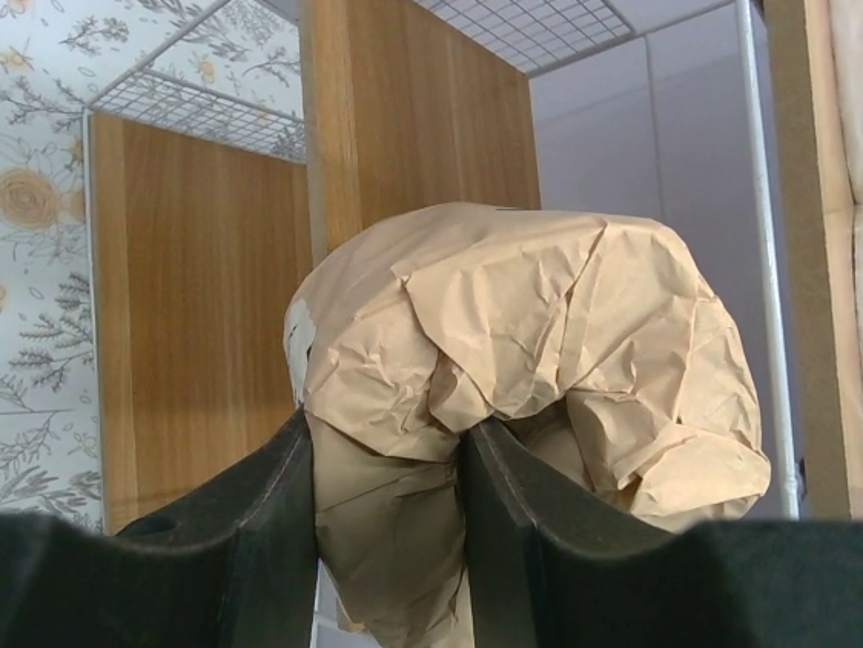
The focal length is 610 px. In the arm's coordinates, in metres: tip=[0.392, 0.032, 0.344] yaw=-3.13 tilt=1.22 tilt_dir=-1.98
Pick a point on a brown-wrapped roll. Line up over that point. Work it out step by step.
Brown-wrapped roll: pixel (524, 327)
Spot straight below the gripper: (395, 411)
Offset right in the image ~ -0.010 m, ignoring height (the point only appears right of the landing spot because of the viewpoint)
Offset up in the image ~ 0.014 m
Image right, in the arm's axes = (cos(yaw), sin(yaw)) = (cos(-3.13), sin(-3.13)) = (-1.000, -0.012)
Image up, in the arm's axes = (-sin(yaw), cos(yaw)) = (0.012, -1.000)
Move = offset right * image right + offset up * image up = -0.010 * (-1.000, -0.012) + 0.014 * (0.012, -1.000) = (0.010, -0.014) m
New position = tip + move = (0.392, 0.032) + (0.010, -0.014) = (0.402, 0.018) m
Length of the move = sqrt(0.010**2 + (-0.014)**2) = 0.017 m
Already lined up (within 0.02 m)? 0.017 < 0.02, so yes
